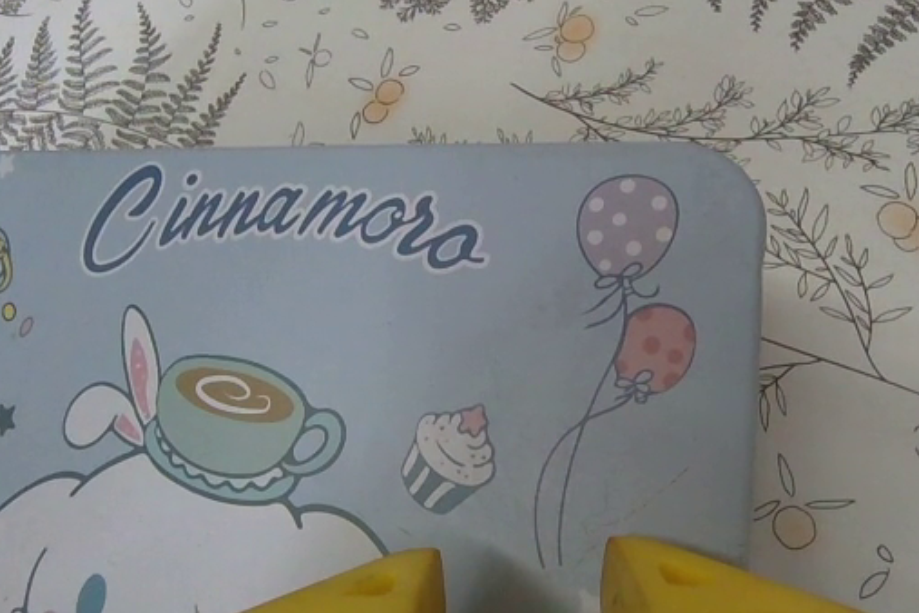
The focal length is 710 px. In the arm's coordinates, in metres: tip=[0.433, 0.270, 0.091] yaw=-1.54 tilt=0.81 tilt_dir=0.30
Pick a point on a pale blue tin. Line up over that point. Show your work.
Pale blue tin: pixel (386, 330)
Going straight down, the gripper lands at: (541, 579)
Error right in the image ≈ -0.023 m
Error up in the image ≈ 0.038 m
Image right, in the arm's axes = (cos(yaw), sin(yaw)) = (cos(-1.54), sin(-1.54)) = (0.031, -1.000)
Image up, in the arm's axes = (-sin(yaw), cos(yaw)) = (1.000, 0.031)
Move = error right × image right + error up × image up = -0.023 × (0.031, -1.000) + 0.038 × (1.000, 0.031) = (0.037, 0.024) m
Goal = tip + move = (0.433, 0.270) + (0.037, 0.024) = (0.470, 0.294) m
Length of the move = √(0.037² + 0.024²) = 0.044 m
Lined up before moving (within 0.02 m)? 0.044 ≥ 0.02, so no
